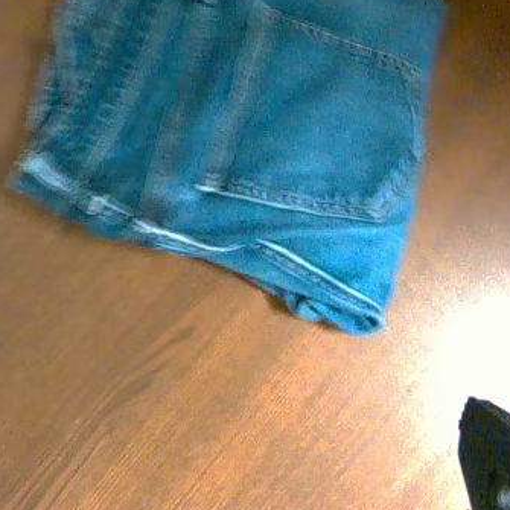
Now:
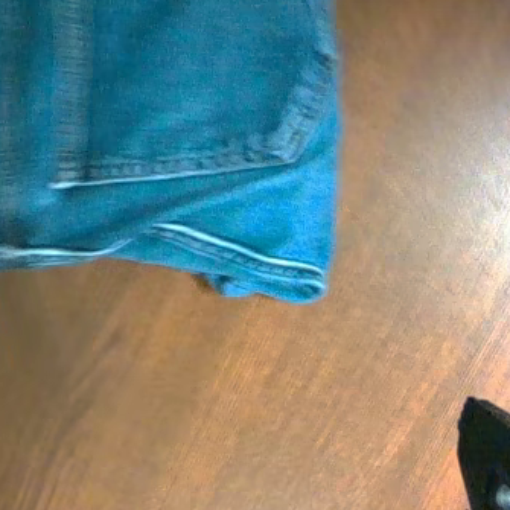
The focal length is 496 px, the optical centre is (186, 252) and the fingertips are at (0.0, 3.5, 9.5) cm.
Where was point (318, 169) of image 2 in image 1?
[396, 232]
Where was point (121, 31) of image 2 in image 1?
[274, 96]
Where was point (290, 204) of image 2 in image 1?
[370, 252]
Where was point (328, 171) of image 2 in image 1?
[401, 236]
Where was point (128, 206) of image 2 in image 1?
[248, 220]
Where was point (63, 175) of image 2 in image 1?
[207, 182]
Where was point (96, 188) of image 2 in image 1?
[228, 198]
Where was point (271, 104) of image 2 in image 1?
[371, 177]
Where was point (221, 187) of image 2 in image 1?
[322, 226]
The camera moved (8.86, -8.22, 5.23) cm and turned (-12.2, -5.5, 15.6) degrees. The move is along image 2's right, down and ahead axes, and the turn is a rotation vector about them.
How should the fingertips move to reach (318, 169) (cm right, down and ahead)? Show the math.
Match in image 1: (396, 232)
Lens distortion: small
With the camera's turn undone = (396, 232) rotated by (12.2, 5.5, -15.6) degrees = (436, 52)
Shift in x = 436 - 318 = 118 px
Pixels from centre = 436 - 186 = 250 px
Depth = (focal length * move right - pixels from centre * move ahead) / shift = (496 * 8.86 - 250 * 5.23) / 118 = (4394.56 - 1307.5) / 118 = 3087.06 / 118 = 26.2 cm
Right of the camera = (x - centre x) * depth / focal length = (318 - 186) * 26.2 / 496 = 7.0 cm
Down from the camera = (y - centre y) * depth / focal length = (169 - 252) * 26.2 / 496 = -4.4 cm
Offset = (right, down, depth) - fingertips = (7.0, -4.4, 26.2) - (0.0, 3.5, 9.5) = (7.0, -7.9, 16.7) cm
Would the fingertips close on that exact spot? no
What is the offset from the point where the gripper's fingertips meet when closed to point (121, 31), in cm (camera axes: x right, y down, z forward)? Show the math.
Match in image 1: (274, 96)
Lens distortion: small
With the camera's turn undone = (274, 96) rotated by (12.2, 5.5, -15.6) degrees = (269, -62)
Shift in x = 269 - 121 = 148 px
Pixels from centre = 269 - 186 = 83 px
Depth = (focal length * move right - pixels from centre * move ahead) / shift = (496 * 8.86 - 83 * 5.23) / 148 = (4394.56 - 434.09) / 148 = 3960.47 / 148 = 26.8 cm
Right of the camera ≈ -3.5 cm
Down from the camera ≈ -12.1 cm
Offset = (right, down, depth) - fingertips = (-3.5, -12.1, 26.8) - (0.0, 3.5, 9.5) = (-3.5, -15.6, 17.3) cm
Would the fingertips close on that exact spot? no
